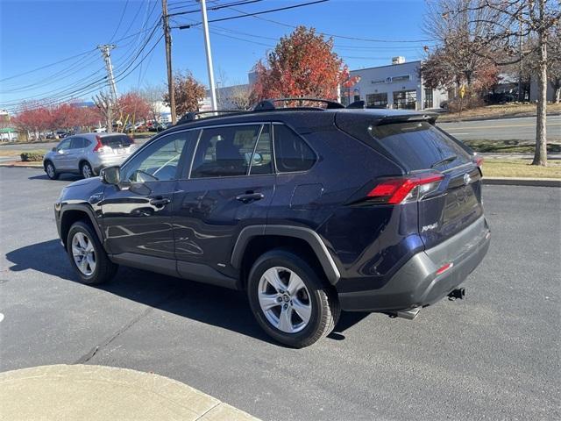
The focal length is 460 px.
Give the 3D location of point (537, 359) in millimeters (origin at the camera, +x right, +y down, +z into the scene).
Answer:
(1799, 1039, 3229)

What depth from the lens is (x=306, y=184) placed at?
10.9 feet

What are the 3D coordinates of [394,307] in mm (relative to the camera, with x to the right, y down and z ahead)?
(784, 664, 3164)

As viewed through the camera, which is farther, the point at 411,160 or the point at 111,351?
the point at 111,351

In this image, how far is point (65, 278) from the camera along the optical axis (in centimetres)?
575

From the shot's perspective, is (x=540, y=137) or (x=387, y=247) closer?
(x=387, y=247)

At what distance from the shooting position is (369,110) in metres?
3.70

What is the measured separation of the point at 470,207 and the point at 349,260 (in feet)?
3.89

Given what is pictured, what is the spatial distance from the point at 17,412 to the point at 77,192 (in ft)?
9.63

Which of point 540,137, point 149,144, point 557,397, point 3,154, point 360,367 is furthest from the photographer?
point 3,154

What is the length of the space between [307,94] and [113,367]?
14459mm

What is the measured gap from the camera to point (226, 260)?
386 centimetres

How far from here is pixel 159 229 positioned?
4.36 m

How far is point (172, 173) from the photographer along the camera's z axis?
4.34 metres

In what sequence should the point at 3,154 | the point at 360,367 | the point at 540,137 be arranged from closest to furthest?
the point at 360,367 < the point at 540,137 < the point at 3,154

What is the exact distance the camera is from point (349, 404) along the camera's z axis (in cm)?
288

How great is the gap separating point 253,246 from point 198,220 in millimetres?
580

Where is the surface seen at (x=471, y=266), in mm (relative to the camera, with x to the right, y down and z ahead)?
(1452, 424, 3518)

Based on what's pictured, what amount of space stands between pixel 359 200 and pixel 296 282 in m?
0.84

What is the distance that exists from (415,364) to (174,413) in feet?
5.50

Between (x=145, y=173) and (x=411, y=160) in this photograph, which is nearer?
(x=411, y=160)

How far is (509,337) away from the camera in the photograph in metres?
3.55

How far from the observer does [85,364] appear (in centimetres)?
355
